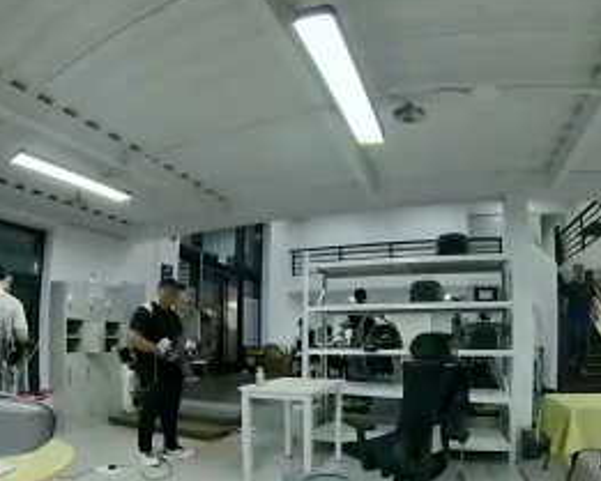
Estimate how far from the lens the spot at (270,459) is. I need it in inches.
107.2 inches.
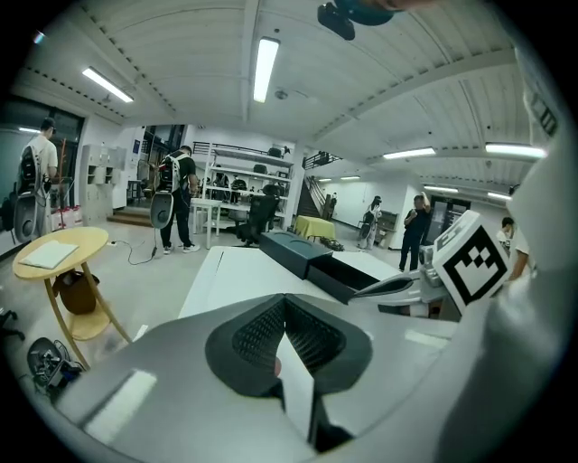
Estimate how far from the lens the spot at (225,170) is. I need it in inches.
104.0 inches.
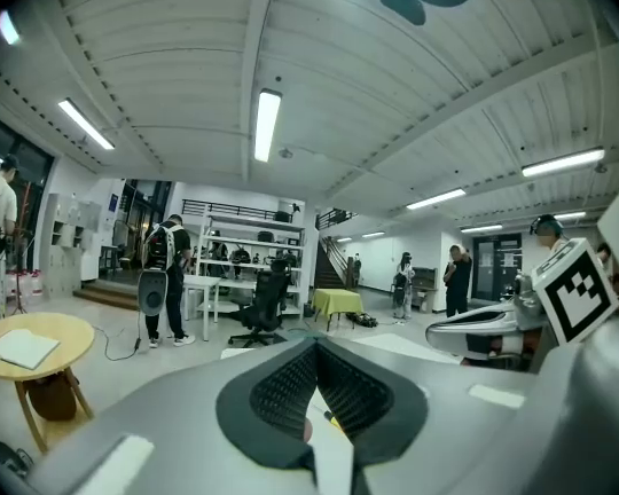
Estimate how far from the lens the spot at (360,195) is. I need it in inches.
155.4 inches.
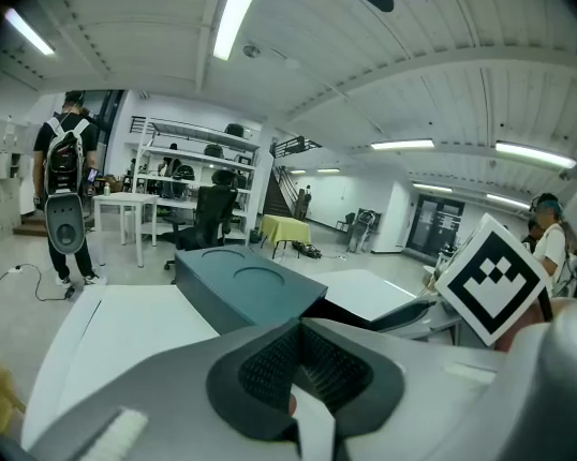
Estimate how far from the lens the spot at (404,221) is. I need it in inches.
204.2 inches.
